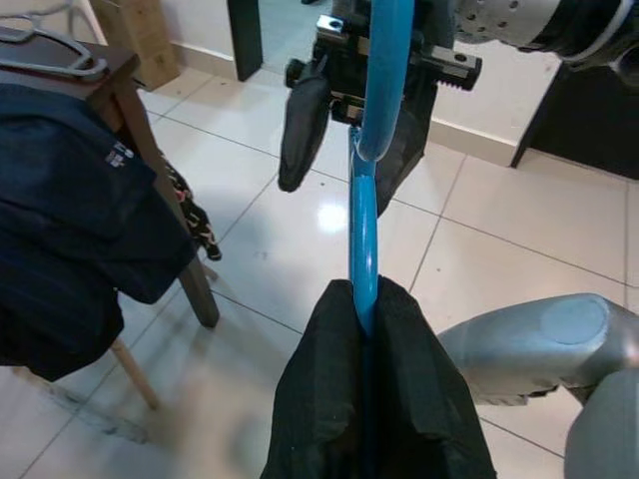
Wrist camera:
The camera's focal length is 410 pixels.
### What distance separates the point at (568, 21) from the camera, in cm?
23.1 cm.

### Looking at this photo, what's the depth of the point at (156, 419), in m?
0.892 m.

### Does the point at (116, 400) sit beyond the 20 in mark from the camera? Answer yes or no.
Yes.

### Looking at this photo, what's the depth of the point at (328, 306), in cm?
8.3 cm.

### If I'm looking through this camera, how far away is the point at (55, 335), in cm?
44.7 cm.

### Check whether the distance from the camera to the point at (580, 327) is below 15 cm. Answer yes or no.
No.

